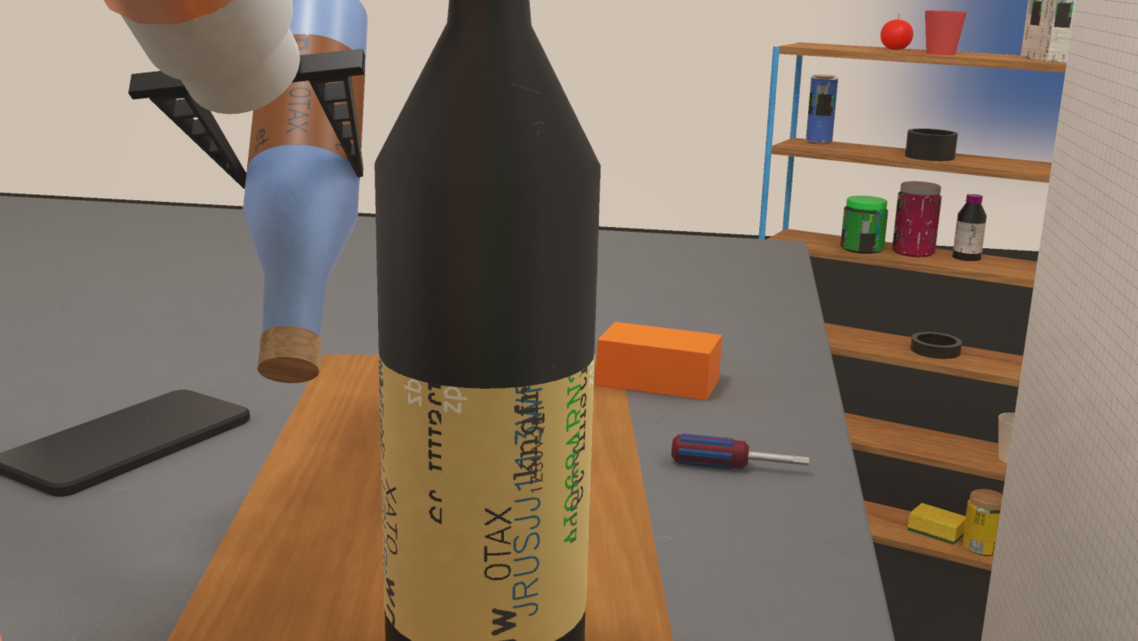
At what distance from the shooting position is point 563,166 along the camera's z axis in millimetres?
432

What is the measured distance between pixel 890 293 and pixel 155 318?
3.560 m

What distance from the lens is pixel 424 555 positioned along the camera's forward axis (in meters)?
0.470

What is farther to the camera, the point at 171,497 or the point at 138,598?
the point at 171,497

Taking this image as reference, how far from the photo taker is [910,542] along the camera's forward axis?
2.394m

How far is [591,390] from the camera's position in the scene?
47.9cm

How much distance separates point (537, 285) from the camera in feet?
1.431

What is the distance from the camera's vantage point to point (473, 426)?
44.7 centimetres

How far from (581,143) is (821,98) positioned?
78.27 inches

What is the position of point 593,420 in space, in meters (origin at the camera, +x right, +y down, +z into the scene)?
(0.017, 0.070, 0.826)

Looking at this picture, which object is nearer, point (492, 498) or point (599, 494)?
point (492, 498)

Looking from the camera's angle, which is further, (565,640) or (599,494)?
(599,494)

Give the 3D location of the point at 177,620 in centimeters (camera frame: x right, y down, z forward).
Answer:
(-18.9, 14.5, 57.0)

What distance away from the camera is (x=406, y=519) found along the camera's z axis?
0.471 meters

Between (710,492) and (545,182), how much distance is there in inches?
13.66

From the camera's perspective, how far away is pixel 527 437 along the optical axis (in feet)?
1.485

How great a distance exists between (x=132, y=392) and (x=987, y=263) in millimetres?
1795
